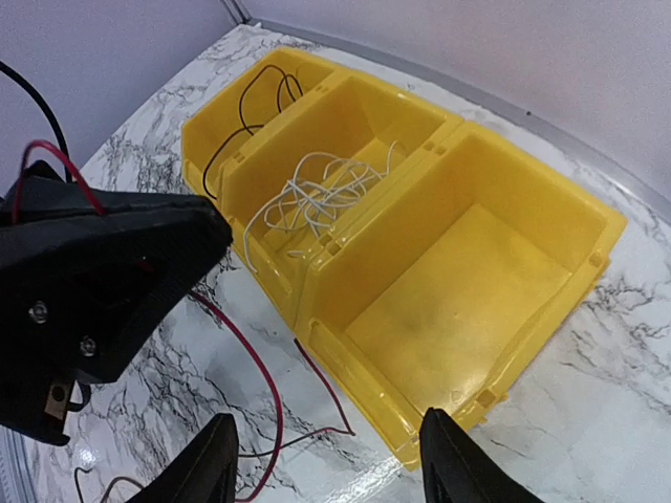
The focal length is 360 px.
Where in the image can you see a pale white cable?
[314,189]

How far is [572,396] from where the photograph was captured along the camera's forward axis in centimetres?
18.1

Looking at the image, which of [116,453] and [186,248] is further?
[116,453]

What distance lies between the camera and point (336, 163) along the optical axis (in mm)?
328

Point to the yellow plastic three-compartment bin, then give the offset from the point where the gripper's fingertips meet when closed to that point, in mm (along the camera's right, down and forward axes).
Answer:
(314,252), offset (-8, -50, 113)

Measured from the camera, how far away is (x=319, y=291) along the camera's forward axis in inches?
8.26

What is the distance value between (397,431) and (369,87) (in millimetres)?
244

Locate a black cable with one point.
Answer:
(241, 102)

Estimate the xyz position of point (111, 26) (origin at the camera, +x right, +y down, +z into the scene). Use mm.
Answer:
(-428, -441, 537)

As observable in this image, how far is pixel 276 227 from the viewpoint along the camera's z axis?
32.4 cm

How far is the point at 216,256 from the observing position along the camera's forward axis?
0.291 feet

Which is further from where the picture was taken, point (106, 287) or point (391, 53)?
point (391, 53)

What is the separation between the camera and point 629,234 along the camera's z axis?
0.21 m

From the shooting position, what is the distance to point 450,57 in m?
0.34

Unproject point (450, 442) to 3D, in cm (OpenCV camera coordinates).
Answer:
(2.9, 4.6, 7.3)

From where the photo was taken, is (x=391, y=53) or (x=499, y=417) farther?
(x=391, y=53)

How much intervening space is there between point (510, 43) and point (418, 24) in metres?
0.12

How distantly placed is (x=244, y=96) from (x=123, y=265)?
12.14 inches

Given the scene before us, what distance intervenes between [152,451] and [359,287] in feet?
0.79

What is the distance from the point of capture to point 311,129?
287mm
